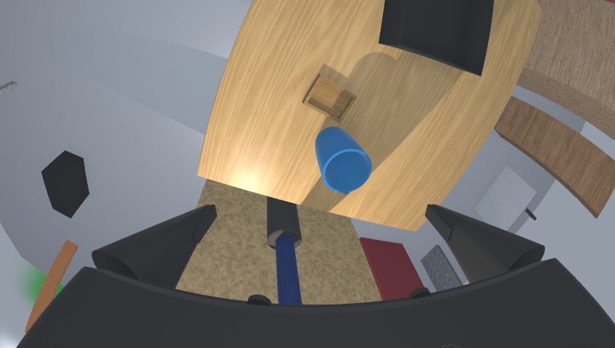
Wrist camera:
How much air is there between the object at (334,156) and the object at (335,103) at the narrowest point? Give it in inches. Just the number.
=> 0.4
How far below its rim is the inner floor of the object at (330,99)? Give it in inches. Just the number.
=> 0.3
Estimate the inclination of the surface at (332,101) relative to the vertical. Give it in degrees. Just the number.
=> 90
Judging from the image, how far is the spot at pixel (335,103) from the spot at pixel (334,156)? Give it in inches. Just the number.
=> 4.6
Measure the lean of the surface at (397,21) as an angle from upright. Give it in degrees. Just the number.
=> 1
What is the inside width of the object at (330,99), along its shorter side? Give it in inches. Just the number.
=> 1.9
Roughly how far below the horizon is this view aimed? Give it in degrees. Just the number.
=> 56
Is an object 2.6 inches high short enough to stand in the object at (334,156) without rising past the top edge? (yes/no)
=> yes
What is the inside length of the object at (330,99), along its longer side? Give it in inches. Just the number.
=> 2.7
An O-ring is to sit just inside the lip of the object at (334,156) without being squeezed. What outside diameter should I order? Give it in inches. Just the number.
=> 2.9
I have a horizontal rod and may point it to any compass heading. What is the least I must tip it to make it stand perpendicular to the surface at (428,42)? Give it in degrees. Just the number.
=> 90
